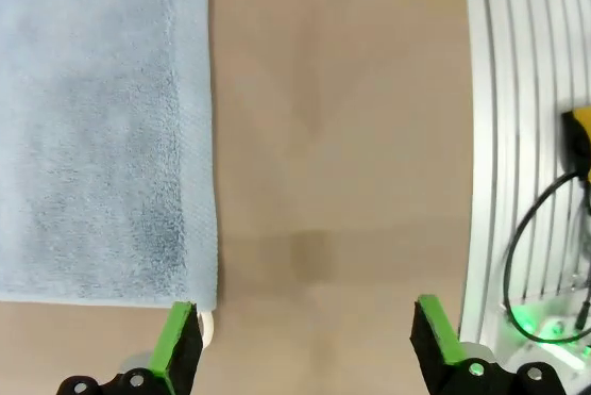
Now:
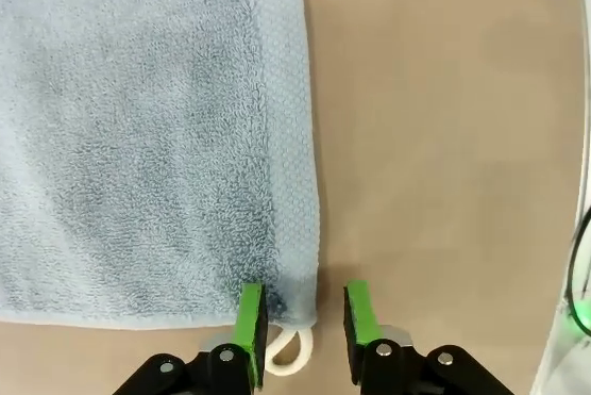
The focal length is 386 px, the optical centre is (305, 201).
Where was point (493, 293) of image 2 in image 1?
[395, 280]
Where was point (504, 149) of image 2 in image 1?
[393, 162]
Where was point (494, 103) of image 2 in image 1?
[383, 126]
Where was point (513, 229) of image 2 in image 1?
[407, 227]
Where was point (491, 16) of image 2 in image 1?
[381, 58]
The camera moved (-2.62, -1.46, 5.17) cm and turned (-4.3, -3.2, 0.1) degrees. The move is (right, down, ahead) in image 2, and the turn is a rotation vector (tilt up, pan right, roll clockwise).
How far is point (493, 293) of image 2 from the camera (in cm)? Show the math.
Same point in image 1: (395, 280)
Lens distortion: too large to triangulate
Estimated depth ≈ 16.9 cm
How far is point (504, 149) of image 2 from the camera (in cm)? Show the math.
Same point in image 1: (393, 162)
Lens distortion: too large to triangulate
Estimated depth ≈ 15.1 cm
